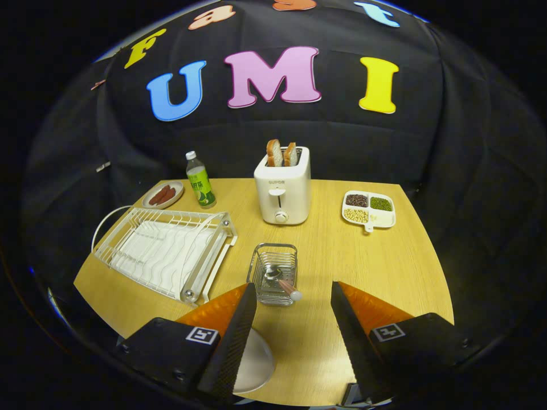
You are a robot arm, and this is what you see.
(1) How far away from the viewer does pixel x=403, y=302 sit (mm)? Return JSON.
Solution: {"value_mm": 230}
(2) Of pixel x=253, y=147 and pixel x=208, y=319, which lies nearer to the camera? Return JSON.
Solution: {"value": "pixel x=208, y=319"}
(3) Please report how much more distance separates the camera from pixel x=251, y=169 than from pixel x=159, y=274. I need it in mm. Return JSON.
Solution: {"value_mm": 445}
